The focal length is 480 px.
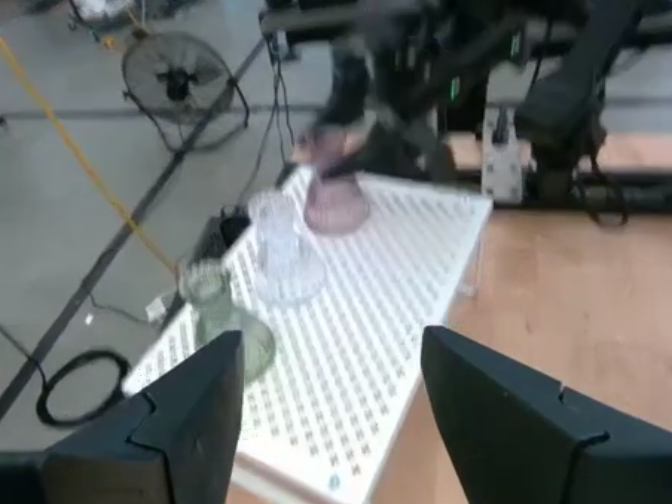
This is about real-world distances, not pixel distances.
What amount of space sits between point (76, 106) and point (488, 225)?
3212mm

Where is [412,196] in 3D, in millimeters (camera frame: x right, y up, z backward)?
(77, 56, -507)

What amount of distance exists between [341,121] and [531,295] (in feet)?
0.974

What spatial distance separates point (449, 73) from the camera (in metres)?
0.414

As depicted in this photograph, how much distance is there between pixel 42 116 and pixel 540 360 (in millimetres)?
3466

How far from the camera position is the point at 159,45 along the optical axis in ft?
7.320

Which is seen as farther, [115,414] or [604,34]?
[604,34]

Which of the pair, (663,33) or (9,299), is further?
(9,299)

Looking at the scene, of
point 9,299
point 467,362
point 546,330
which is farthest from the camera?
point 9,299

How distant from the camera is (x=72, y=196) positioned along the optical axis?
7.631ft

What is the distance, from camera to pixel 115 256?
6.453 ft

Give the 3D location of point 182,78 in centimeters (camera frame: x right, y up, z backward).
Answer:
(-75.9, 85.5, -230.6)

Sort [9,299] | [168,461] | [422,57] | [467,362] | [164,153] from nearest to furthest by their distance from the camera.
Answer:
[168,461] → [467,362] → [422,57] → [9,299] → [164,153]

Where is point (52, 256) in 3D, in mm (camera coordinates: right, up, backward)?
(-1266, -19, -2022)

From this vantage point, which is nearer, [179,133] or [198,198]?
[198,198]

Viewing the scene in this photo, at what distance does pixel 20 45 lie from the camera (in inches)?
159.47

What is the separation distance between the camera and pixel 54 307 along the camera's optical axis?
1.804 meters

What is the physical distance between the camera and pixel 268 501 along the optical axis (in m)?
0.435

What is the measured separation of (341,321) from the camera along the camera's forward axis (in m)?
0.406

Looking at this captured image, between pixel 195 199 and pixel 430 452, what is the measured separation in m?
1.919

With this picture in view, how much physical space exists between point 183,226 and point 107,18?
298.7cm

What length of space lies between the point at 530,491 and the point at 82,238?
2335mm

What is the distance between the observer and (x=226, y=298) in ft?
1.131
